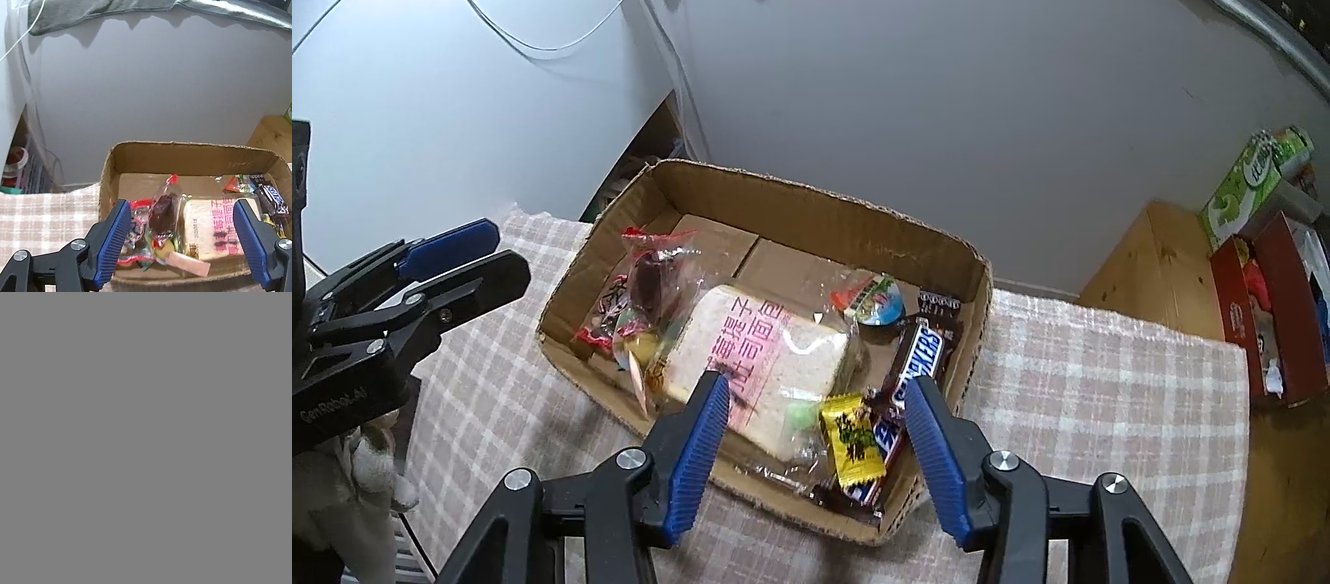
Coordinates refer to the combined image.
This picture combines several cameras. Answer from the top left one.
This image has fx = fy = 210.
**Question:** how far away is the pink wafer bar at 188,263 from the camera in this shot
**Answer:** 18.9 cm.

**Question:** how far away is the point at 17,161 from the camera in this shot
**Answer:** 59.8 cm.

**Question:** how far away is the bread packet at 217,229 from the camera in this shot
**Answer:** 21.8 cm.

**Question:** how far away is the bagged dark snack at 164,212 from the camera in this shot
**Answer:** 21.0 cm.

**Question:** how far away is the point at 44,118 from the camera in this shot
**Answer:** 68.3 cm.

**Question:** how far away is the point at 137,61 from the camera in this shot
**Answer:** 59.0 cm.

**Question:** How distant is the bread packet at 217,229 from the point at 17,161?
**Answer:** 63.6 cm.

**Question:** Checking: how far is the point at 82,232 from my camera right now?
**Answer:** 24.9 cm.

